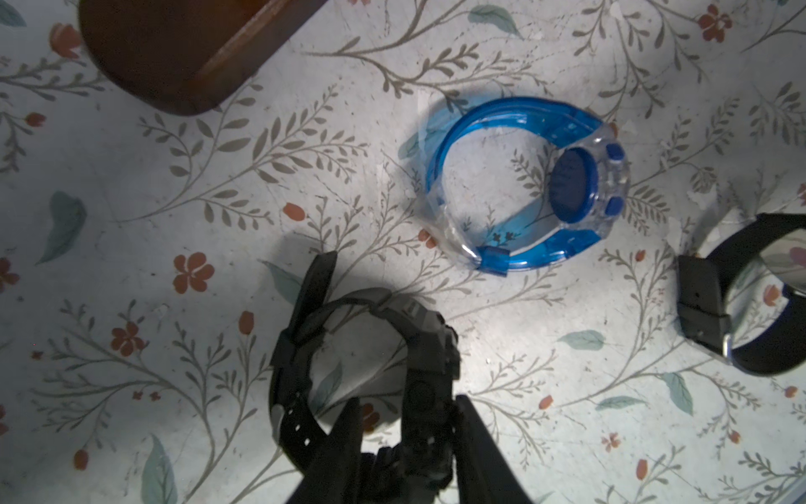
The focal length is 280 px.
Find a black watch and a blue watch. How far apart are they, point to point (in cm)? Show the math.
Black watch: at (712, 280), depth ≈ 13.1 cm
Blue watch: at (589, 181), depth ≈ 10.8 cm
Difference across the image ≈ 8.2 cm
Depth difference = 13.1 - 10.8 = 2.3 cm
Total distance = sqrt(difference across the image^2 + depth difference^2) = sqrt(8.2^2 + 2.3^2) = 8.5 cm
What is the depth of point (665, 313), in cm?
15.1
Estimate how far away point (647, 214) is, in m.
0.146
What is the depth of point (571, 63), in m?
0.136
